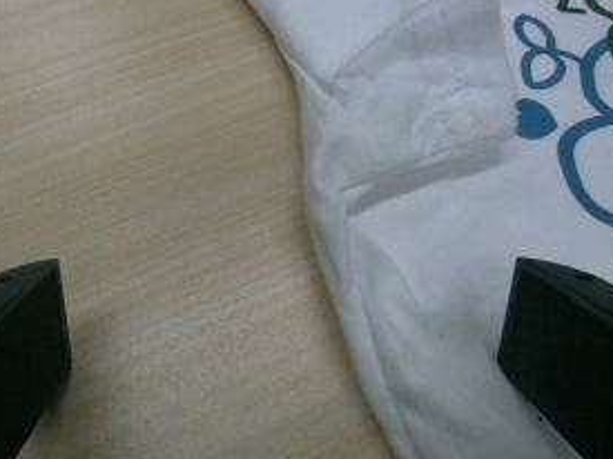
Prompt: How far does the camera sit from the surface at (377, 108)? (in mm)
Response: Depth: 119 millimetres.

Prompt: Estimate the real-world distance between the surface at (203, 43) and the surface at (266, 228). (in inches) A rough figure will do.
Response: It comes to 3 inches.

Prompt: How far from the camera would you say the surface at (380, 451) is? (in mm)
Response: I'd say 94 millimetres.

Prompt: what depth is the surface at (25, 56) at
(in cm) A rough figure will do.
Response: It's roughly 13 centimetres from the lens.

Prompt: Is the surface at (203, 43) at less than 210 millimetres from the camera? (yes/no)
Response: Yes

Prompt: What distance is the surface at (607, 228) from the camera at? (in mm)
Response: It's 124 millimetres away.

